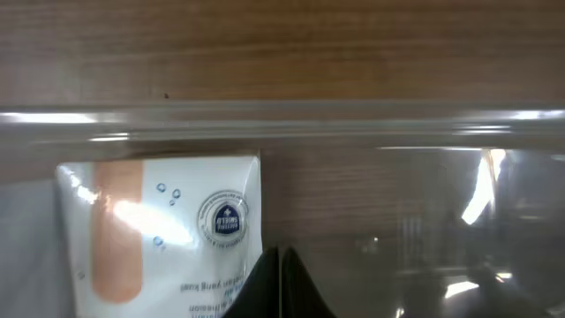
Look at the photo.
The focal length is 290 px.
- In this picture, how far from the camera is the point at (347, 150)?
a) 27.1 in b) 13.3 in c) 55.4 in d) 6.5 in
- d
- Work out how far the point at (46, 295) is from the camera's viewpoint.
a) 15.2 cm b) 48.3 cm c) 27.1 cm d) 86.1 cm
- a
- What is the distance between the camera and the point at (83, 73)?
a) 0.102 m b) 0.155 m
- b
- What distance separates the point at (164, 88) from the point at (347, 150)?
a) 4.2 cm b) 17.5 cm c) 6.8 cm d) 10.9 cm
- d
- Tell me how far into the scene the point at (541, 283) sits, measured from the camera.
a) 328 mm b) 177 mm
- b
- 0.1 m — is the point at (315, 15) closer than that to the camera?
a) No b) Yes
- a
